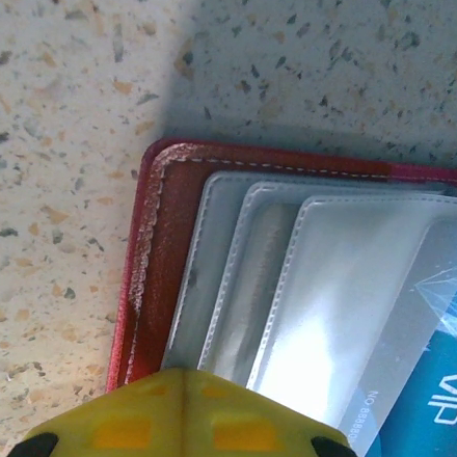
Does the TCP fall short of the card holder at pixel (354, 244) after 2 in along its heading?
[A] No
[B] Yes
A
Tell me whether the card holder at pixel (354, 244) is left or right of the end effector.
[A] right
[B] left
A
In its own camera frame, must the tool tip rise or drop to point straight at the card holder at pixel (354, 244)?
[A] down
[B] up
B
